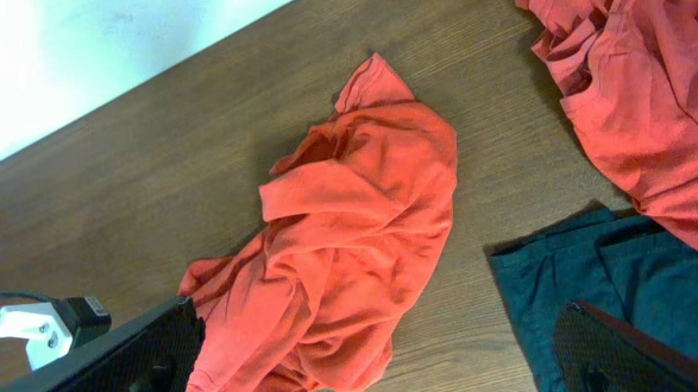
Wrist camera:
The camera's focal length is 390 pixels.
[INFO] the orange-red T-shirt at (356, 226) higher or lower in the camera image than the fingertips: higher
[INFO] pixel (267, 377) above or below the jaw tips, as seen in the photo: below
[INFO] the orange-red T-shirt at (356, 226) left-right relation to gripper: left
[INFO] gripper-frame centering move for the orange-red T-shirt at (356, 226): 0.020 m to the left; 0.107 m down
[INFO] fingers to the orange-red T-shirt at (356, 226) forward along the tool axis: 0.216 m
